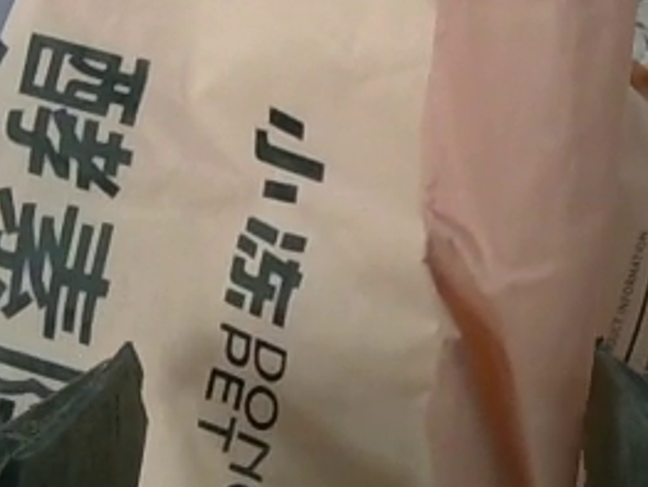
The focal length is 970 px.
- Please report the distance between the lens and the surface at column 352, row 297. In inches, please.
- 5.7 inches.
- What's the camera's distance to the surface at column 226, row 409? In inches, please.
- 6.3 inches.
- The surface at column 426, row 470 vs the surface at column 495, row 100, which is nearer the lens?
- The surface at column 495, row 100.
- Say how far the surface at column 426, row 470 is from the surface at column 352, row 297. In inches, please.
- 1.1 inches.
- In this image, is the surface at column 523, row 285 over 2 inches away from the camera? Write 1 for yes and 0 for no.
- 1
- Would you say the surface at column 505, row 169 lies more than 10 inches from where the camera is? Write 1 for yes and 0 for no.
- 0
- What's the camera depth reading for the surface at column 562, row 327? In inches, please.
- 4.7 inches.
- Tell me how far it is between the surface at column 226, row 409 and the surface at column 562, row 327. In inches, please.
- 2.5 inches.
